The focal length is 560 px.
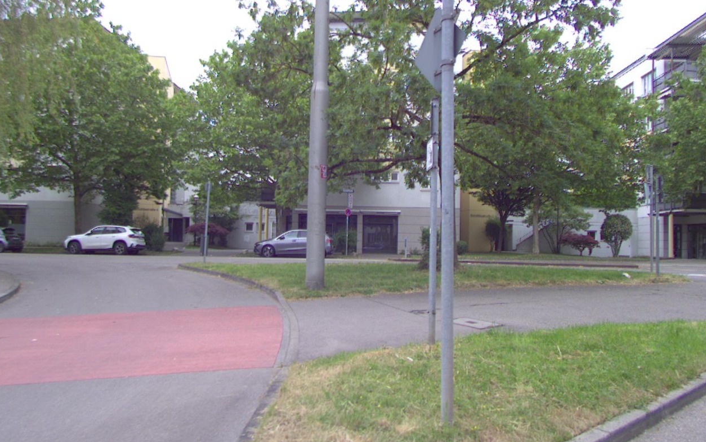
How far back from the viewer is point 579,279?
14.3m

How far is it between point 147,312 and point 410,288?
5.57 meters

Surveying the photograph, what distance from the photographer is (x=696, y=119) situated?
1221 inches

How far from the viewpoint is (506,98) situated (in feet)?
42.6

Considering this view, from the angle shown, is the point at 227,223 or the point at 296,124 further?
the point at 227,223

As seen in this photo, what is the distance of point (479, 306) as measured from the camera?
32.0ft

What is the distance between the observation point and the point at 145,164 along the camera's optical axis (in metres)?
36.2

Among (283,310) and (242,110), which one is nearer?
(283,310)

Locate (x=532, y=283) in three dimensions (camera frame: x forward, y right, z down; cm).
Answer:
(1366, 422, 142)

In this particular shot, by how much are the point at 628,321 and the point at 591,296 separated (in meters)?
2.72

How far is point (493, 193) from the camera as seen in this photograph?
37.1 m

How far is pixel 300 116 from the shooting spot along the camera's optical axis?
52.8 ft

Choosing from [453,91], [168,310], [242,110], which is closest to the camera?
[453,91]

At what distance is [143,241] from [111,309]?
22586 mm

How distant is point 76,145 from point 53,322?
24068 millimetres

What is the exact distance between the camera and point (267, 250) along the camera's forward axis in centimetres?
2955

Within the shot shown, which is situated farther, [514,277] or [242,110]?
[242,110]

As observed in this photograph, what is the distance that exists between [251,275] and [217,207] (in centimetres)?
3020

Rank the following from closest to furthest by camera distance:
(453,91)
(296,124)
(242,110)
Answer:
(453,91) < (296,124) < (242,110)

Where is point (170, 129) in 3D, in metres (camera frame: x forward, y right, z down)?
(30.82, -10.35, -4.99)

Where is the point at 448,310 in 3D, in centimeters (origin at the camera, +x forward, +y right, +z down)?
(934, 154, 142)

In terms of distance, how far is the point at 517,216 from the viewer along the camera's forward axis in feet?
156

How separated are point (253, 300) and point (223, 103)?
78.0 feet
